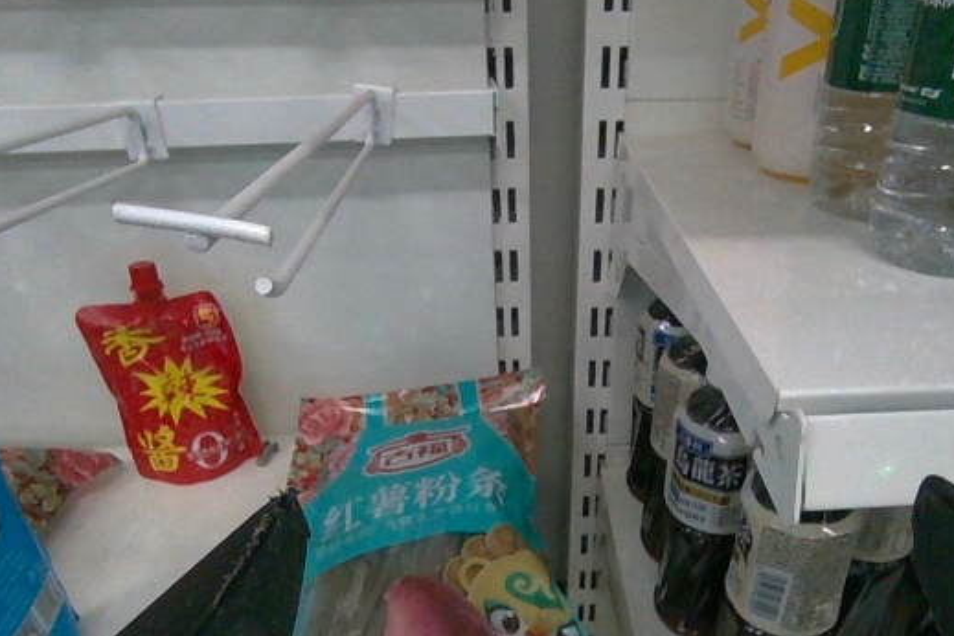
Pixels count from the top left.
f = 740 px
Set the gripper width for the red pouch: how wide is it in inches? ~3.8 in
What's the z-distance of the teal snack packet from the camera in inches? ~15.9 in
i need the depth for the red pouch
Use inches. ~21.1 in
